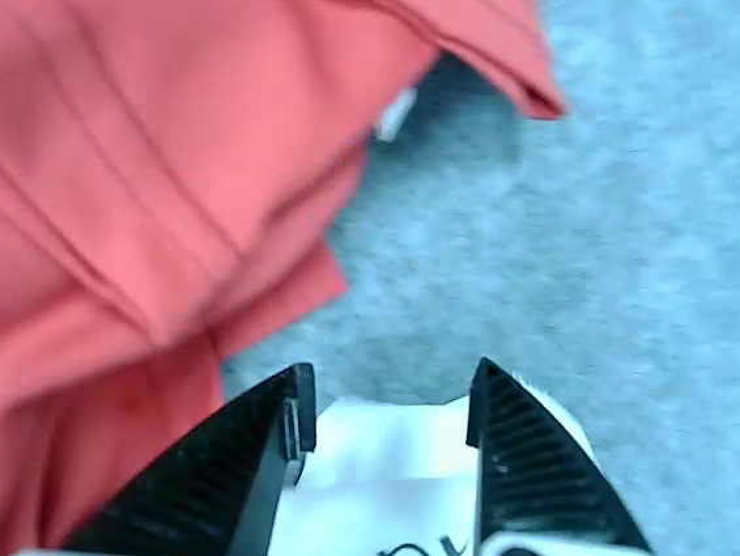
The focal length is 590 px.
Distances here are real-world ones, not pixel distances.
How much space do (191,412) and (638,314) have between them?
152mm

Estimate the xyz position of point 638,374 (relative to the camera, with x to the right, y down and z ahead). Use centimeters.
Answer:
(9.5, 3.4, 21.6)

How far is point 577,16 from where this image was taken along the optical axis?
181 millimetres

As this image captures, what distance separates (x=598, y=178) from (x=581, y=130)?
0.017 metres

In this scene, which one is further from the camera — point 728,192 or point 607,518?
point 728,192

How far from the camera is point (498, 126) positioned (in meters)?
0.183

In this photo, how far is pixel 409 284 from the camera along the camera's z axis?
185mm

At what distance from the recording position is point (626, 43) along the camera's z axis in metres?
0.188

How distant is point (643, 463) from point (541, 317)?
73 mm

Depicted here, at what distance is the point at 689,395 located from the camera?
22.3 cm

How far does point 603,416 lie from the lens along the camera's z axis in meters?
0.215

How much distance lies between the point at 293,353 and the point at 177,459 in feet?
0.272

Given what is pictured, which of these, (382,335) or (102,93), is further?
(382,335)

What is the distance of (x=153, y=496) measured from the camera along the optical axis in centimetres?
9.0

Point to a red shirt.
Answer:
(107, 174)

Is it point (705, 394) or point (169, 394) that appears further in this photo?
point (705, 394)

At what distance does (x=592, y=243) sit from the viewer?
200 millimetres

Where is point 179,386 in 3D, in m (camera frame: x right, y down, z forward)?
(-0.055, 0.031, 0.169)
